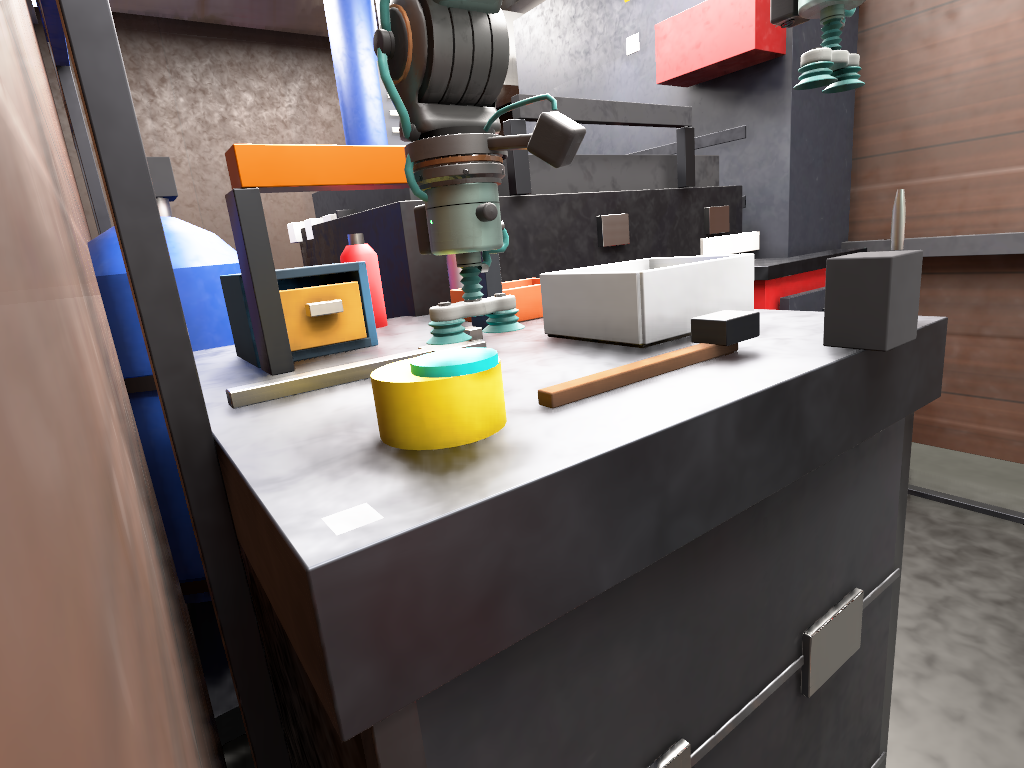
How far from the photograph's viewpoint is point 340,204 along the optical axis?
1572mm

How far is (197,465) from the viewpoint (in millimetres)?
482

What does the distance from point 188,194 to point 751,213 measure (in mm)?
2882

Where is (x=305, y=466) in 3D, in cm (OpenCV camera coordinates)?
(-14.4, 5.7, 39.3)

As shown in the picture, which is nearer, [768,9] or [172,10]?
[768,9]

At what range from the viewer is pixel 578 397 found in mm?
481

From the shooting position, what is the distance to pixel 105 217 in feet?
5.022

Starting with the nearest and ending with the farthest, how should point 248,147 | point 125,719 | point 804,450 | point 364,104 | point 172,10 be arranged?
point 125,719 → point 804,450 → point 248,147 → point 364,104 → point 172,10

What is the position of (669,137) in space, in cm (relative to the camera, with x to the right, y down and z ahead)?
(58.3, -91.2, 208.8)

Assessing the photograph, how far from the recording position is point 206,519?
492mm

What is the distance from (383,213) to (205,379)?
2.051ft

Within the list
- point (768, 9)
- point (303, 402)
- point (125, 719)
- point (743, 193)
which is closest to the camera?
point (125, 719)

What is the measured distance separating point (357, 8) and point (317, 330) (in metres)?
1.749

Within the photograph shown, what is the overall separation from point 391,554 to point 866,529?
62.7cm

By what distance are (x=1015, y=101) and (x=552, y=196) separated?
55.43 inches

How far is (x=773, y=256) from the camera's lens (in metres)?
1.865

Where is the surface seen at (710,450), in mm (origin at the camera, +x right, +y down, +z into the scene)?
(152, 51, 432)

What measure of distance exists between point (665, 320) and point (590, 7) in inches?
83.92

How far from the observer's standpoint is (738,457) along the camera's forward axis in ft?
1.494

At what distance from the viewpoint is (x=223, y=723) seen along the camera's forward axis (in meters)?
1.148

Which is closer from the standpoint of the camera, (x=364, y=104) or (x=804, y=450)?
(x=804, y=450)

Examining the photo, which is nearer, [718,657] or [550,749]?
[550,749]

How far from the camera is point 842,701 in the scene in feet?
2.322
